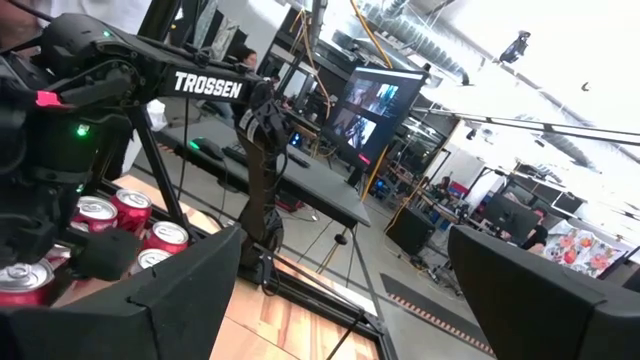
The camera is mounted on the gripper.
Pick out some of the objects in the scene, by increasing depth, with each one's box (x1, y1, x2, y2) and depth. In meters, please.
1. red soda can: [143, 221, 189, 254]; 0.488 m
2. black computer mouse: [190, 137, 225, 161]; 1.118 m
3. black desk: [155, 120, 370, 228]; 1.205 m
4. black computer monitor: [323, 67, 426, 168]; 1.219 m
5. black floor mat: [381, 274, 495, 357]; 3.317 m
6. black computer monitor: [482, 194, 540, 244]; 4.229 m
7. floral fabric: [542, 227, 624, 278]; 4.472 m

